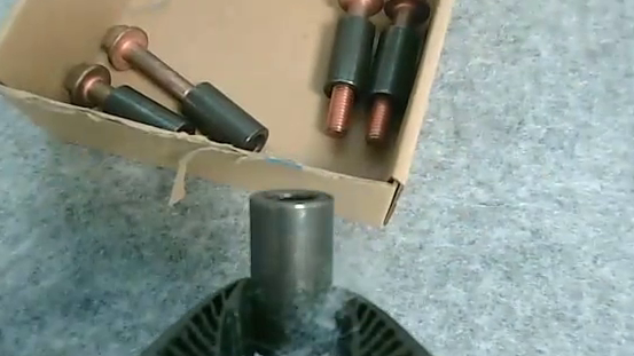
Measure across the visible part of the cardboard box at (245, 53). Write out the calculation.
Actual size ~ 15.3 cm
Endpoints: (5, 25), (432, 76)
Size in the image = sqrt((432 - 5)**2 + (76 - 25)**2) = 430 px
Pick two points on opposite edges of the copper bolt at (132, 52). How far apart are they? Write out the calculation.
Actual size ~ 3.8 cm
Endpoints: (110, 28), (167, 92)
Size in the image = sqrt((167 - 110)**2 + (92 - 28)**2) = 86 px
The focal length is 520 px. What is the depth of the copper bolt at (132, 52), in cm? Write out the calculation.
Distance from the camera = focal length * actual size / size in the image = 520 * 3.8 / 86 = 23.0 cm
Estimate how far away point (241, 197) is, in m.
0.218
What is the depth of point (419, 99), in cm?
17.4
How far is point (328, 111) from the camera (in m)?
0.221
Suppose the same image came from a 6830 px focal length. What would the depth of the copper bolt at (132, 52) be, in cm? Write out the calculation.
Distance from the camera = focal length * actual size / size in the image = 6830 * 3.8 / 86 = 301.8 cm
